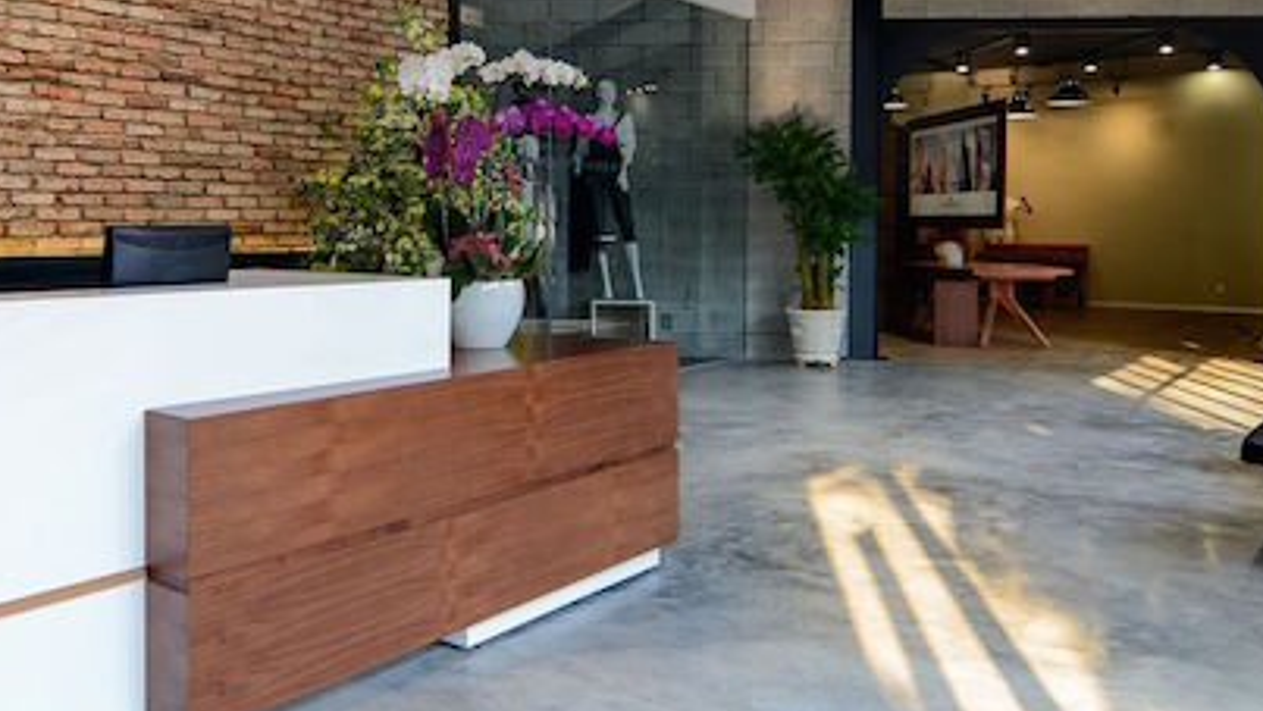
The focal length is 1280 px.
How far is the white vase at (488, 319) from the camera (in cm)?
410.5
